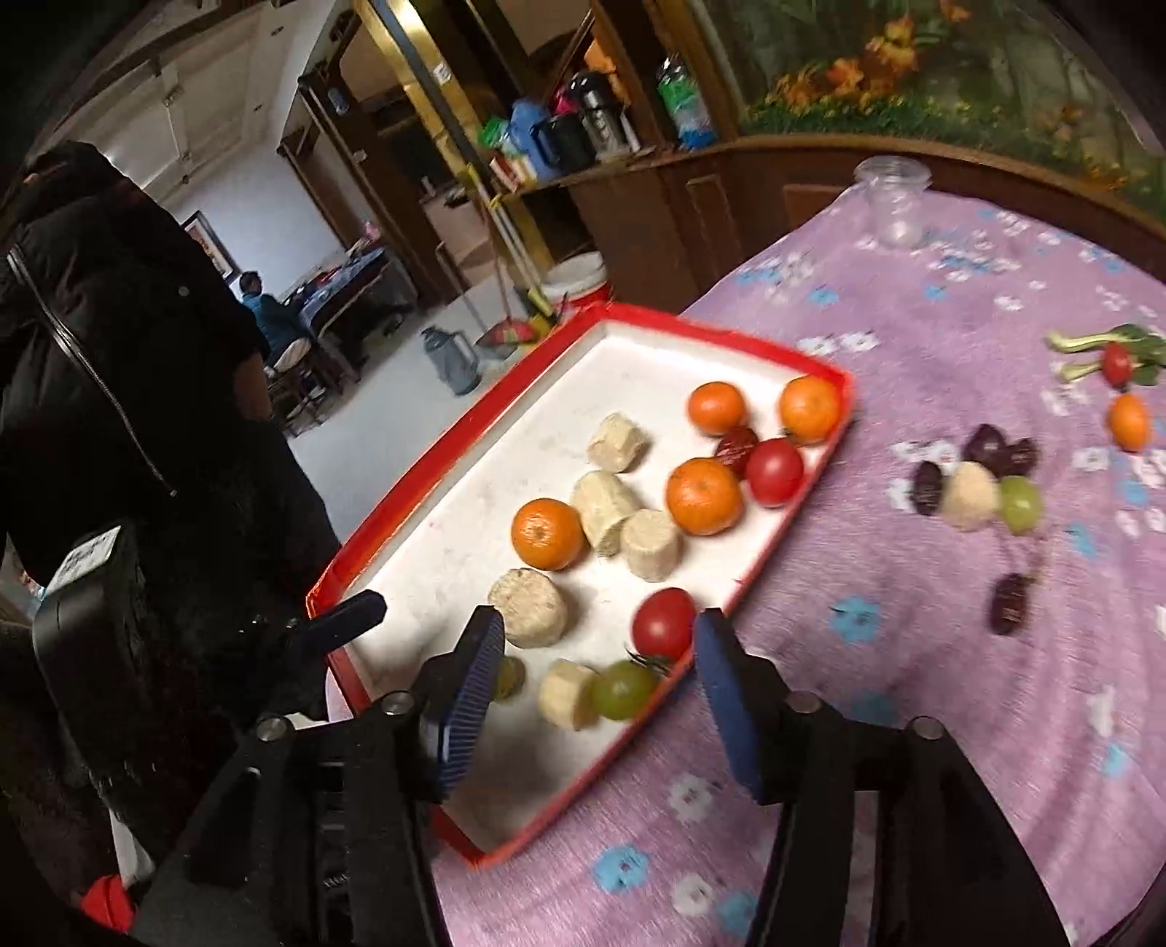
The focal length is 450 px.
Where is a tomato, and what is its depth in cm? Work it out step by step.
Pixel: (662, 625)
Opposite edges: (653, 657), (675, 588)
Size in pixels = sqrt((675 - 653)^2 + (657 - 588)^2) = 72 px
Real size ≈ 2.9 cm
Distance = focal length * real size / size in pixels = 450 * 2.9 / 72 = 18.1 cm
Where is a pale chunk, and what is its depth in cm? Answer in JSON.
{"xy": [567, 693], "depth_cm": 17.0}
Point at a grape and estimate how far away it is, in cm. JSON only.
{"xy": [624, 689], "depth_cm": 16.4}
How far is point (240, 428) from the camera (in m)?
0.397
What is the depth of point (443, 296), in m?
3.266
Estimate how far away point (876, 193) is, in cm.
28.8
